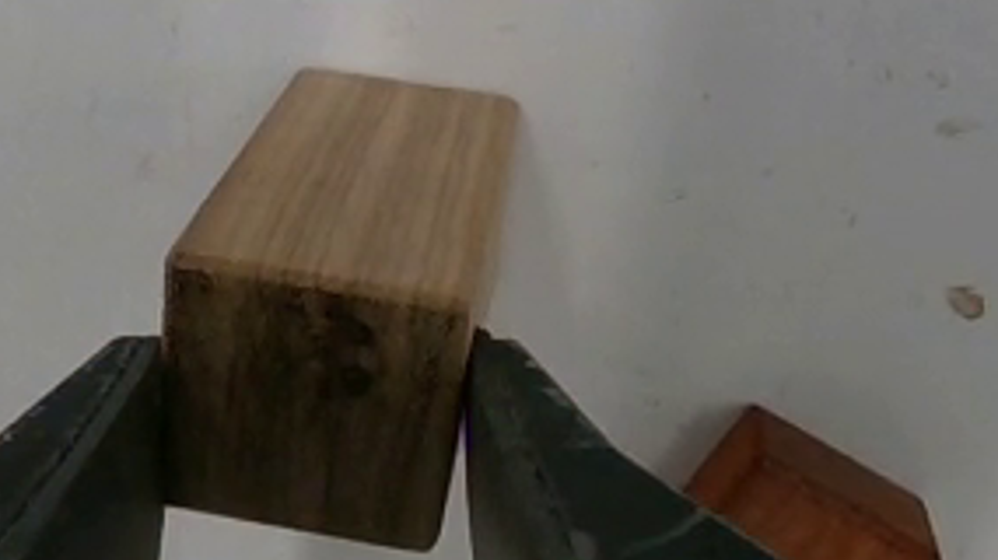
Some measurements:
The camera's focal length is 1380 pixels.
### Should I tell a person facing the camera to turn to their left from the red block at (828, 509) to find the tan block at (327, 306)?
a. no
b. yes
a

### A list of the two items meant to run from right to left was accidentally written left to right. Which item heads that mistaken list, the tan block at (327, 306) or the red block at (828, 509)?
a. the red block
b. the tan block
b

